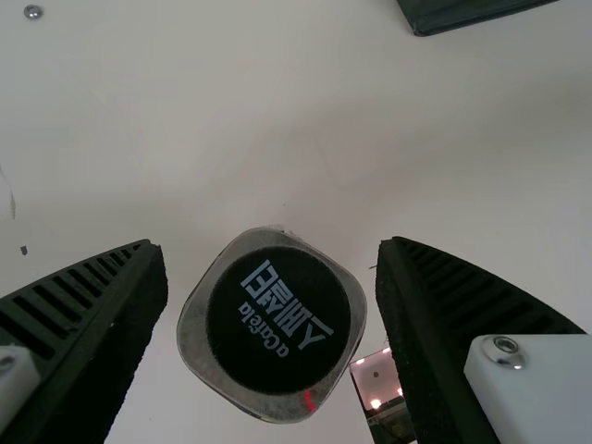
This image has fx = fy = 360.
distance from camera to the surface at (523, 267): 11 inches
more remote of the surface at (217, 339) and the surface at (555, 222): the surface at (555, 222)
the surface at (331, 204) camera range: 11 inches
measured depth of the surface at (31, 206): 10 inches
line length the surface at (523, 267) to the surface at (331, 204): 6 inches
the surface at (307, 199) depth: 11 inches
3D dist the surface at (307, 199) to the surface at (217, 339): 8 inches
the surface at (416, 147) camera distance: 12 inches
